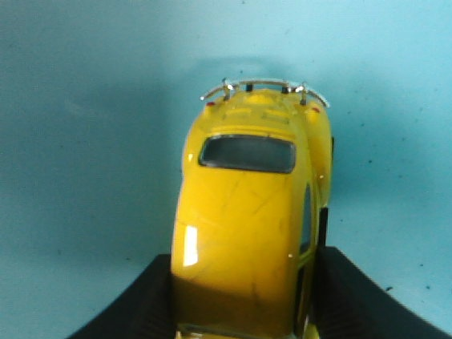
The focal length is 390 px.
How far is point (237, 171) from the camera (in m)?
0.10
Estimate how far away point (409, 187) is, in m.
0.14
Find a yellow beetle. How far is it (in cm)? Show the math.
Position in the image: (257, 164)
Edge pixels: (175, 227), (318, 238)
Size in the image = sqrt((318 - 175)^2 + (238 - 227)^2) = 143 px
Real size ≈ 3.9 cm
Depth = focal length * real size / size in the image = 390 * 3.9 / 143 = 10.6 cm
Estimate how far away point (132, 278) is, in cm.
15.4
